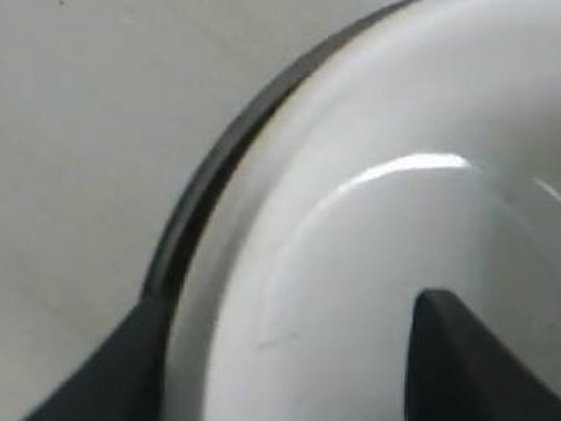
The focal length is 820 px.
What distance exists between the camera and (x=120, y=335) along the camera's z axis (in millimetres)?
103

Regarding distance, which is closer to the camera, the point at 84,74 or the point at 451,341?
the point at 451,341

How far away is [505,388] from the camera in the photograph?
91 mm

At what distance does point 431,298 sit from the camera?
0.115 metres

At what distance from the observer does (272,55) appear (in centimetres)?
21.4

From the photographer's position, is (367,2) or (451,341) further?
(367,2)

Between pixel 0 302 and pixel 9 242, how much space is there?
1.5 cm

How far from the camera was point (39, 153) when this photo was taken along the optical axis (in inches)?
8.42

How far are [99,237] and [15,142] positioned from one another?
0.033 metres

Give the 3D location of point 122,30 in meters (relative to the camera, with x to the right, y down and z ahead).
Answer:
(-0.042, -0.048, 0.217)

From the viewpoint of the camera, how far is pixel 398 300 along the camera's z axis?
6.34 inches

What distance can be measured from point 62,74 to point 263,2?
0.186ft

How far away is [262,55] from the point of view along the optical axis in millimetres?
215

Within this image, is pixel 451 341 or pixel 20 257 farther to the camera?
pixel 20 257

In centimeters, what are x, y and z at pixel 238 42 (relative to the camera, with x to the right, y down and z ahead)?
(-1.1, -4.5, 21.5)

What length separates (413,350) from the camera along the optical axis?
0.377ft

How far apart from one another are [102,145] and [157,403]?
12.2 centimetres

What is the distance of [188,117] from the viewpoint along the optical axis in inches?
8.41

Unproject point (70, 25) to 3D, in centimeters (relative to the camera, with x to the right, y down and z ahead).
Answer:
(-5.6, -4.9, 21.7)

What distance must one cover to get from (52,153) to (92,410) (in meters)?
0.138

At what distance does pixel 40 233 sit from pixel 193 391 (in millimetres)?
118
